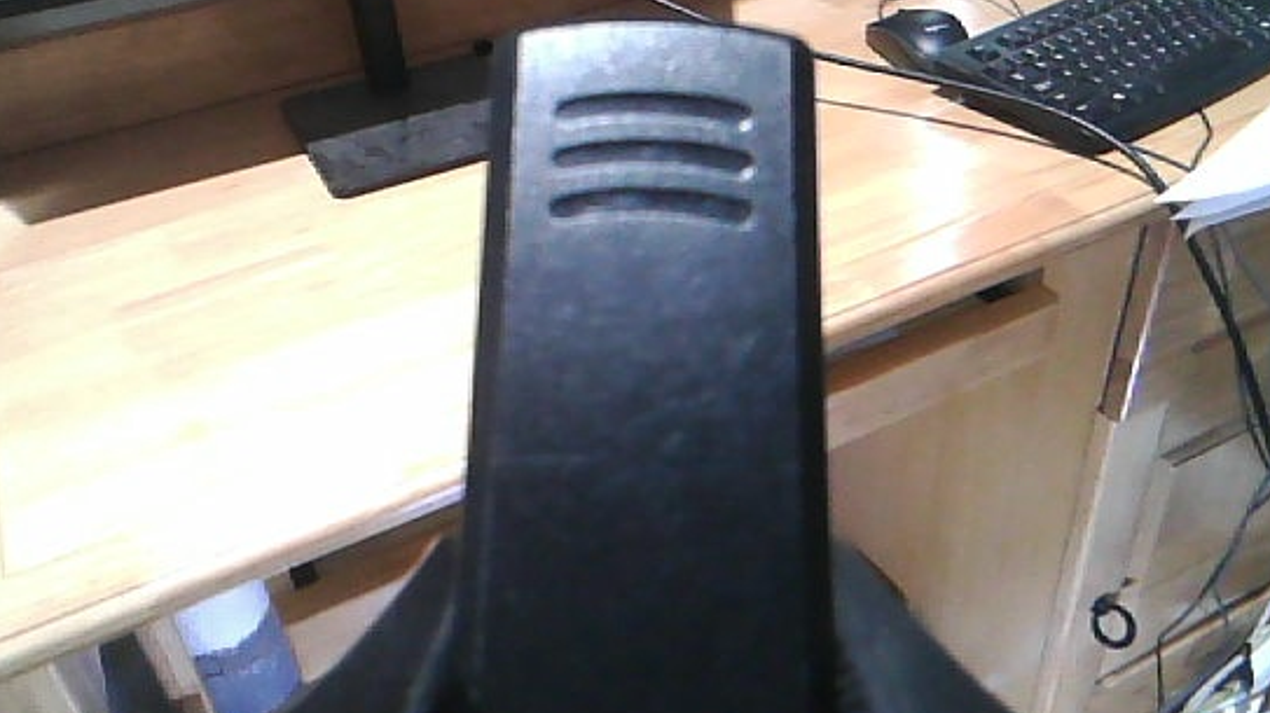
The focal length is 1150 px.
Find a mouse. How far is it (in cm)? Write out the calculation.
Position in the image: (910, 36)
Endpoints: (866, 40), (962, 40)
Size in pixels = 962 − 866 = 96 px
True size ≈ 8.1 cm
Depth = focal length × true size / size in pixels = 1150 × 8.1 / 96 = 97.0 cm
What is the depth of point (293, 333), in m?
0.68
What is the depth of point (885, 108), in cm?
86.7
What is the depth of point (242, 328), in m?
0.68
